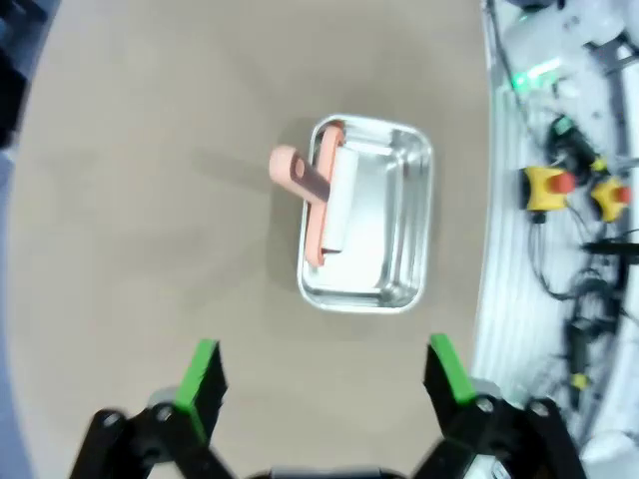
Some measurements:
Work out how far the steel tin seen at 394,235 is from the camera's viewpoint. Measure in millimeters. Answer: 397 millimetres
If you stretched a string from the steel tin seen at 394,235 straight to the table seen at 131,250, how long would it be? Measure in millimeters. Answer: 286 millimetres
does the camera sit more than 100 millimetres from the table seen at 131,250
Return a boolean. Answer: True
Distance of the surface at 253,369 from the lens? Measure in millimeters. Answer: 376 millimetres
